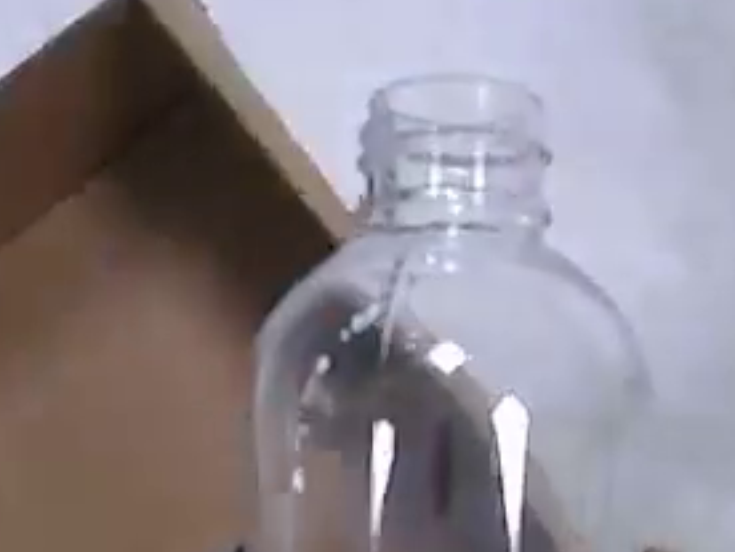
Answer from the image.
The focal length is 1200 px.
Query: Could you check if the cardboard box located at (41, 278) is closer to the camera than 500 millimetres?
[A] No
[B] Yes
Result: B
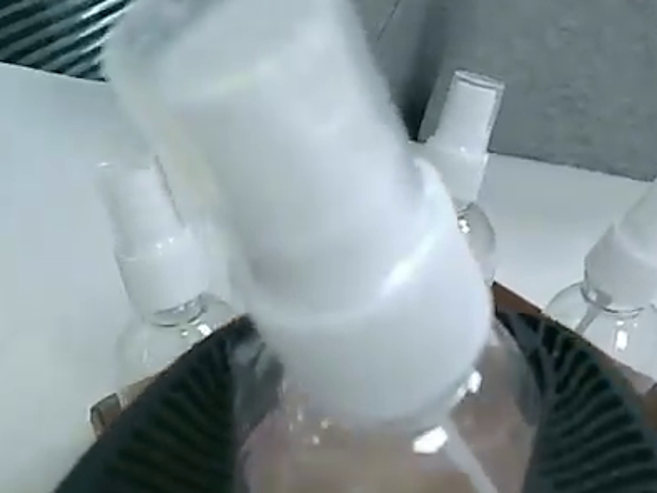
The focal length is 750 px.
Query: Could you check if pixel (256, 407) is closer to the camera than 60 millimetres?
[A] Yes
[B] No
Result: B
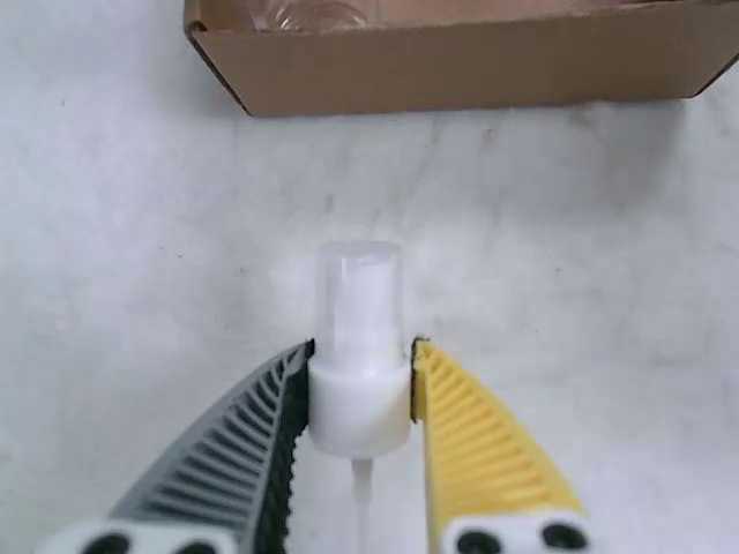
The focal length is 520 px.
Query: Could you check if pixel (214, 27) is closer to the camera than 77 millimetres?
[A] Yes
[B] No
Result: B
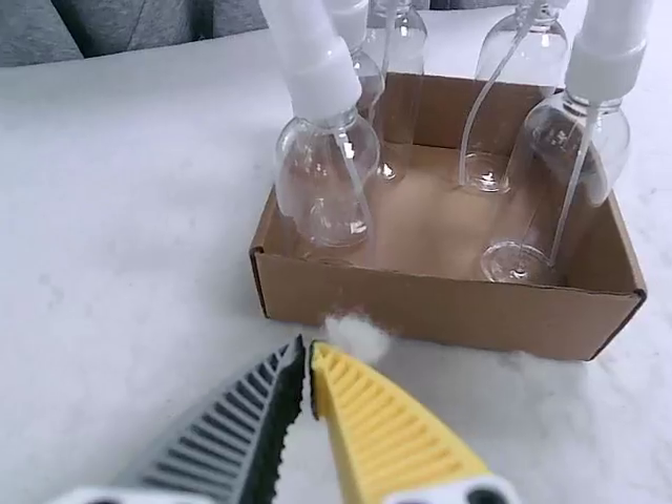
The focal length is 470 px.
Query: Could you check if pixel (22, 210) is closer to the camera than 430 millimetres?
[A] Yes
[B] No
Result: A
